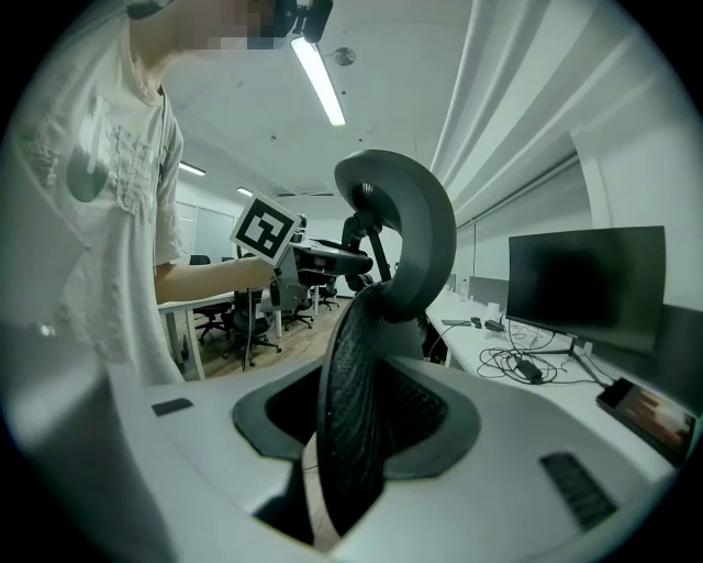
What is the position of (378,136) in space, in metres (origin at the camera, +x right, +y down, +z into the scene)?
(0.391, -2.309, 2.231)

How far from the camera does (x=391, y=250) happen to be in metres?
4.35

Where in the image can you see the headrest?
[411, 213]

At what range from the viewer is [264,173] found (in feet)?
12.10

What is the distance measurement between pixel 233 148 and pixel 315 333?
4105 millimetres

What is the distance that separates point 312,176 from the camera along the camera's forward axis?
3.87 metres

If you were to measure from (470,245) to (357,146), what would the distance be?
255.0 centimetres

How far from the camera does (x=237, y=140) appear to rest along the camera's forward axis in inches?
89.74

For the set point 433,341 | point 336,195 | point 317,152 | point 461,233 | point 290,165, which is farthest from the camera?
point 336,195

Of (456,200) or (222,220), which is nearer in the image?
(456,200)

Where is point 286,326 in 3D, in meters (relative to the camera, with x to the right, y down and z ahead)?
(-1.062, 0.753, 2.416)

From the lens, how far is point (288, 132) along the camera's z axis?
7.347 feet

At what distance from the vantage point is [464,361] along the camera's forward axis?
0.47m

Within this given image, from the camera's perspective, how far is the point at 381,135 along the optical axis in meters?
2.19

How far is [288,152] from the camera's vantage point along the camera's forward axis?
2841 millimetres

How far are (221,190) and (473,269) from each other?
5.79 metres

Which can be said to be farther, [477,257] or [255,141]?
[255,141]

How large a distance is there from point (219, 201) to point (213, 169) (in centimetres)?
85.3
